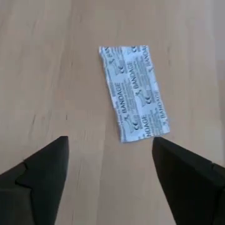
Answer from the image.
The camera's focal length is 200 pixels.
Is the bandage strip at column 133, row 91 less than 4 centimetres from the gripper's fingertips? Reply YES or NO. NO
